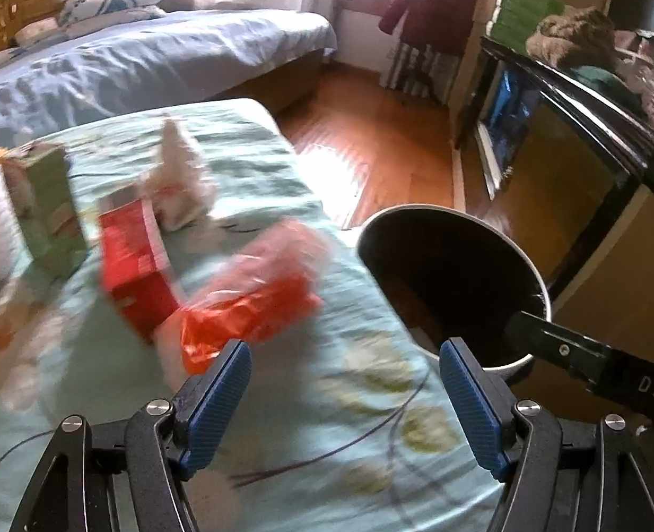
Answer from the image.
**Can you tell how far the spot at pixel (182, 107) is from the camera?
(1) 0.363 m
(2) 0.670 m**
1

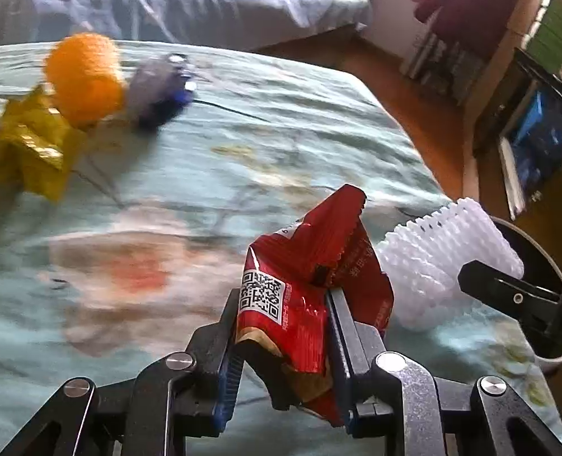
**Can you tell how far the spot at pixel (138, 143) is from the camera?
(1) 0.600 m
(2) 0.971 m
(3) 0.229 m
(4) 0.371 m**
3

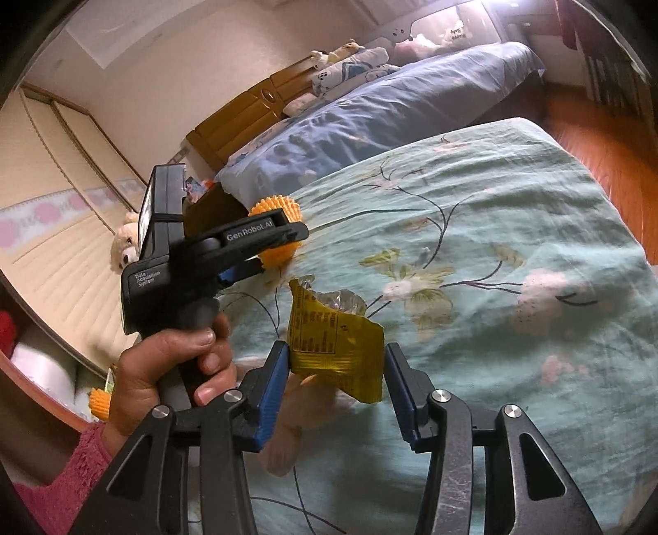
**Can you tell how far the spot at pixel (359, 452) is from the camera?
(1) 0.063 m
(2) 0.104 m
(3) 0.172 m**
2

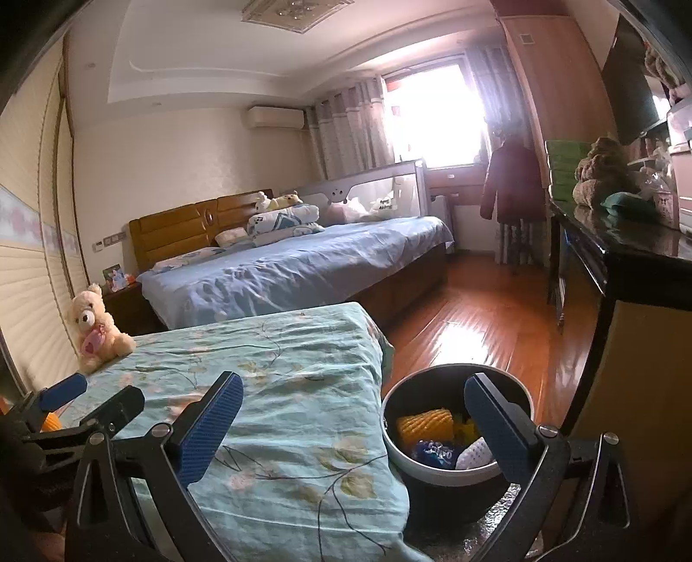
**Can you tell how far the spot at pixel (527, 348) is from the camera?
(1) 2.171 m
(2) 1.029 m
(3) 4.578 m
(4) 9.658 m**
2

